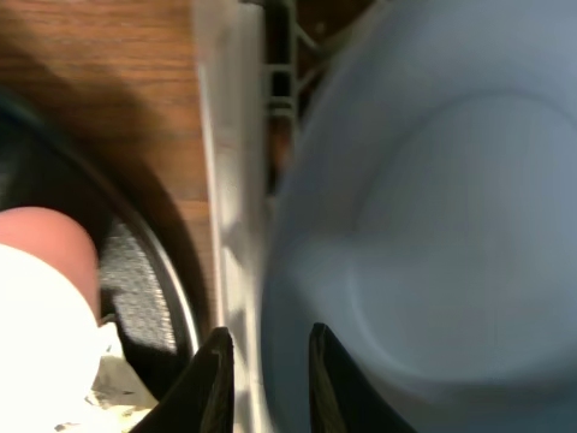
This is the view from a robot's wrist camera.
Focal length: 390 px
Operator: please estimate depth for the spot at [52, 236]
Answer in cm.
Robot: 14.9 cm
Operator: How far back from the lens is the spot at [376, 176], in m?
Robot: 0.139 m
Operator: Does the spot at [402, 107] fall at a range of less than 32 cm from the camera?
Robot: Yes
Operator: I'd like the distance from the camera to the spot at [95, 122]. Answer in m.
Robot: 0.194 m
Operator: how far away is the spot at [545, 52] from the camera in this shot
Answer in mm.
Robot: 136 mm
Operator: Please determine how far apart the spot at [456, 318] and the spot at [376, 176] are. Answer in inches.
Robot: 2.7 in
